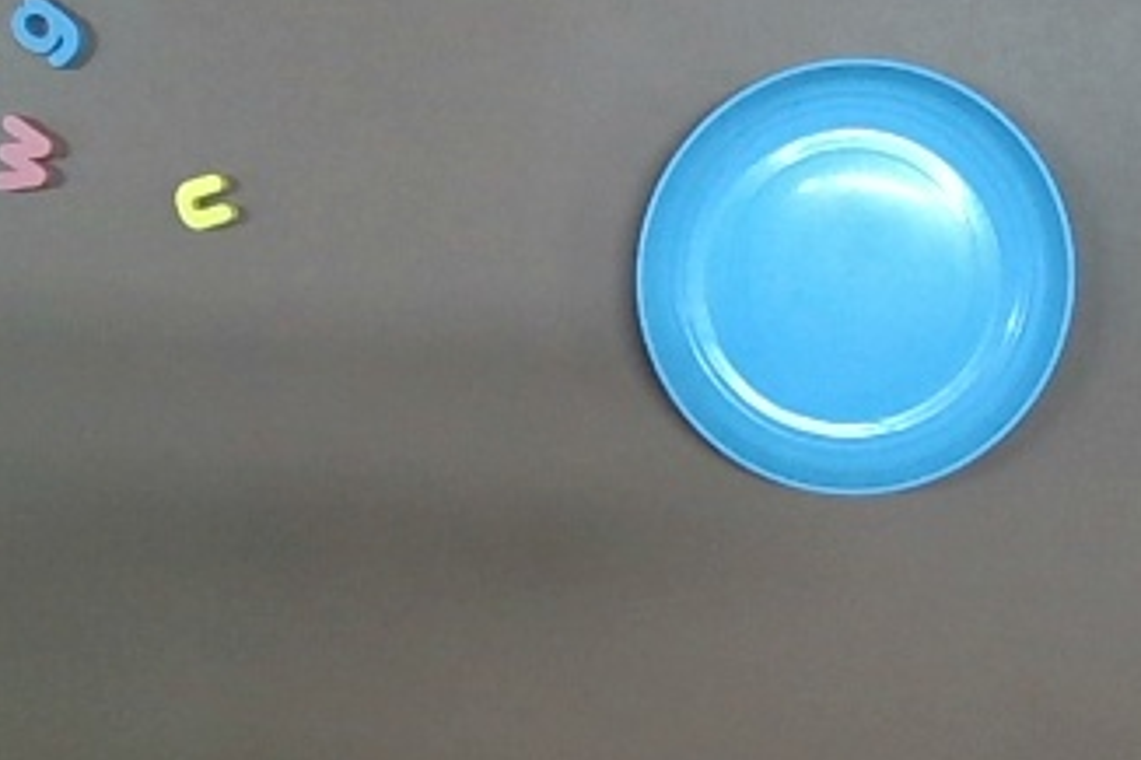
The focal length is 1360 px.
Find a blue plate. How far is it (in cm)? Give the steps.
Location: (852, 239)
Opposite edges: (638, 276), (1072, 276)
Size in pixels = 1072 - 638 = 434 px
True size: about 19.6 cm
Depth = focal length * true size / size in pixels = 1360 * 19.6 / 434 = 61.4 cm
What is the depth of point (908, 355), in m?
0.631
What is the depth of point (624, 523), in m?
0.649
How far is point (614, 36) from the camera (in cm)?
62.2
